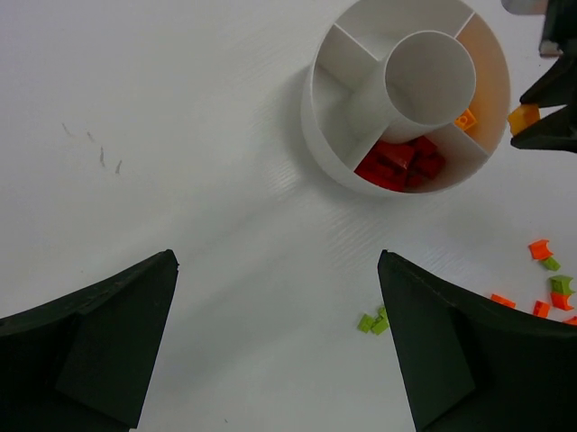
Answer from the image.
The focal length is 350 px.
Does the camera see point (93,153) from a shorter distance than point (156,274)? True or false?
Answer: false
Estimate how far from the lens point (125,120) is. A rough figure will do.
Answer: 32 cm
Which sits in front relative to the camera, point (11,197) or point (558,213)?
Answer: point (11,197)
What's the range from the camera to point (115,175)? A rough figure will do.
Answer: 32 cm
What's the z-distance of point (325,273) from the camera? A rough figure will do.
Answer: 34 cm
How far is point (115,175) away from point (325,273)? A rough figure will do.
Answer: 22 cm
